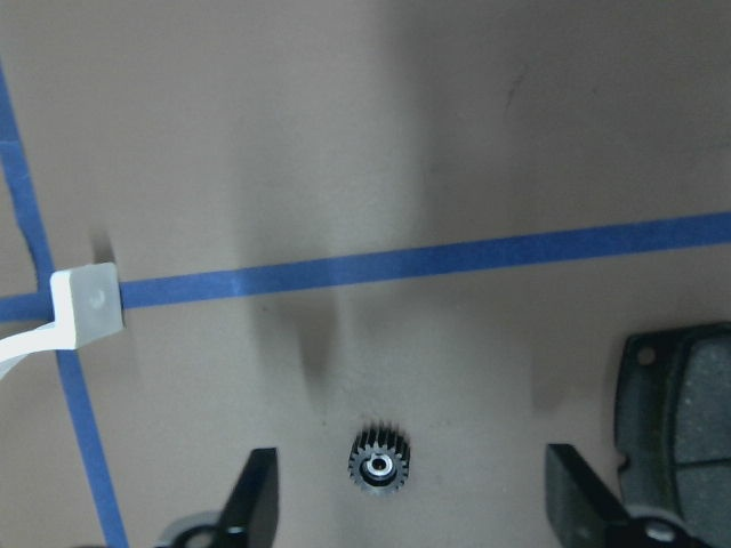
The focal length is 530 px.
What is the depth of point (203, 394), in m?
0.196
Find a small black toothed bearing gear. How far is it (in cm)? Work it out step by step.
Position in the image: (379, 453)
Edges: (379, 426), (379, 494)
Apparent size = 494 − 426 = 68 px
Real size ≈ 2.3 cm
Depth = focal length × real size / apparent size = 530 × 2.3 / 68 = 17.9 cm
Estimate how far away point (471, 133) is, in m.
0.167
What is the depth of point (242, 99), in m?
0.172
